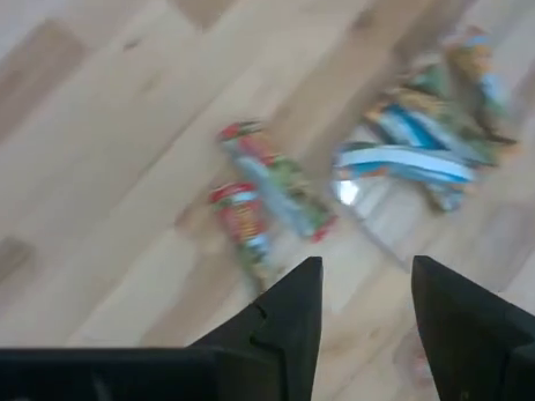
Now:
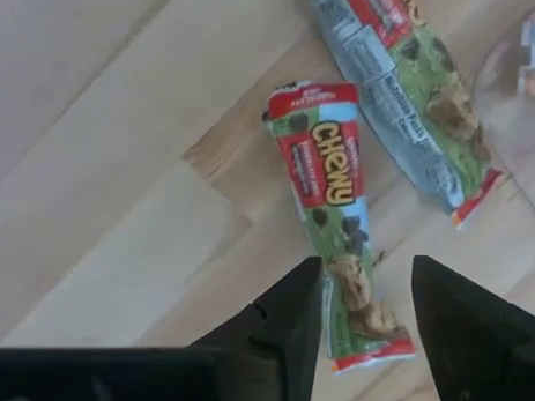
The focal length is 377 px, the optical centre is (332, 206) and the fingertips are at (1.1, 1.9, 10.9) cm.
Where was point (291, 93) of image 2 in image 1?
[220, 189]
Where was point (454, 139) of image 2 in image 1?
[302, 202]
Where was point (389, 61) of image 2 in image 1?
[265, 172]
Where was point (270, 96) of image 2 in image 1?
[213, 192]
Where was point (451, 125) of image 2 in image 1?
[298, 196]
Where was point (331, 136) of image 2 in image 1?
[243, 208]
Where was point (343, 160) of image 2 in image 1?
[250, 218]
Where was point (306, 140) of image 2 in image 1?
[231, 210]
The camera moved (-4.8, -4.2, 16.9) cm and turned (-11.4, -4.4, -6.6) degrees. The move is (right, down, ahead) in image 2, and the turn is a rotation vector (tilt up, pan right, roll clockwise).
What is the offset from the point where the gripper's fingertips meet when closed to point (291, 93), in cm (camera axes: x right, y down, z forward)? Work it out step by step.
Match in image 1: (220, 189)
Lens distortion: small
Corrected for the turn = (220, 189) rotated by (11.4, 4.4, 6.6) degrees = (255, 102)
Disparity in x = 255 - 291 = -36 px
Pixels from centre = 255 - 332 = -77 px
Depth = (focal length * move right - pixels from centre * move ahead) / disparity = (377 * (-4.8) - (-77) * 16.9) / (-36) = (-1809.6 - (-1301.3)) / (-36) = -508.3 / (-36) = 14.1 cm
Right of the camera = (x - centre x) * depth / focal length = (291 - 332) * 14.1 / 377 = -1.5 cm
Down from the camera = (y - centre y) * depth / focal length = (93 - 206) * 14.1 / 377 = -4.2 cm
Offset = (right, down, depth) - fingertips = (-1.5, -4.2, 14.1) - (1.1, 1.9, 10.9) = (-2.6, -6.1, 3.2) cm
Between the fingers? no
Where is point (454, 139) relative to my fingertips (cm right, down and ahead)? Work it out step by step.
Match in image 1: (302, 202)
Lens distortion: small
Corrected for the turn = (302, 202) rotated by (11.4, 4.4, 6.6) degrees = (336, 124)
Disparity in x = 336 - 454 = -118 px
Pixels from centre = 336 - 332 = 4 px
Depth = (focal length * move right - pixels from centre * move ahead) / disparity = (377 * (-4.8) - 4 * 16.9) / (-118) = (-1809.6 - 67.6) / (-118) = -1877.2 / (-118) = 15.9 cm
Right of the camera = (x - centre x) * depth / focal length = (454 - 332) * 15.9 / 377 = 5.1 cm
Down from the camera = (y - centre y) * depth / focal length = (139 - 206) * 15.9 / 377 = -2.8 cm
Offset = (right, down, depth) - fingertips = (5.1, -2.8, 15.9) - (1.1, 1.9, 10.9) = (4.0, -4.7, 5.0) cm
Between the fingers? no
